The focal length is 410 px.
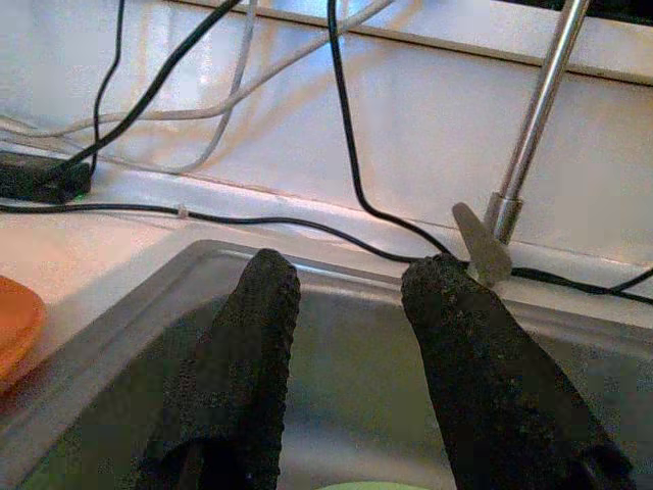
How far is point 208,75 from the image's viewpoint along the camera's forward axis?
389 mm

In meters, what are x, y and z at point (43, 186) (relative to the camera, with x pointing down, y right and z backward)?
(-0.051, -0.271, -0.391)

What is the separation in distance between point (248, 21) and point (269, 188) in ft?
0.517

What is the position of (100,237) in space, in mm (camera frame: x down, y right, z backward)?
(-2, -196, -355)

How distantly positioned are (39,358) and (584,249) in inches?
18.50

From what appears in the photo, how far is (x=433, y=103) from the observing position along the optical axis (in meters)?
0.380

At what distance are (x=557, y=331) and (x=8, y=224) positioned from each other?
476 millimetres

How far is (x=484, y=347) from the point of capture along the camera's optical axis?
0.068 meters

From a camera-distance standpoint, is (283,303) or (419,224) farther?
(419,224)

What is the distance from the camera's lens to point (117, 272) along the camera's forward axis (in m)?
0.308

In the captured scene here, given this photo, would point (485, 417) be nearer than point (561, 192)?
Yes

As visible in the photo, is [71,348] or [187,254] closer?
[71,348]

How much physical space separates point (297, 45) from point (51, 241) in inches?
10.63

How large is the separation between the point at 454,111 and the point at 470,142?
0.033 metres

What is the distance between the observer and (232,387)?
61mm

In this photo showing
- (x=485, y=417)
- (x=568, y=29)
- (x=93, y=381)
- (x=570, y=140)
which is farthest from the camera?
(x=570, y=140)

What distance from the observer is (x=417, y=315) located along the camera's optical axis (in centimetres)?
9.2

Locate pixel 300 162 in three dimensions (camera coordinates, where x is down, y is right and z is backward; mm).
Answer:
(-78, -25, -416)

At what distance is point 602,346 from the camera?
0.335 meters

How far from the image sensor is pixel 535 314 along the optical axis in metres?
0.356

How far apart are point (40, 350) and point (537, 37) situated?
0.416 metres

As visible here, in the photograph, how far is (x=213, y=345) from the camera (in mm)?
68

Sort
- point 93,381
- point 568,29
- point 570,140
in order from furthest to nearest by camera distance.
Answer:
1. point 570,140
2. point 568,29
3. point 93,381
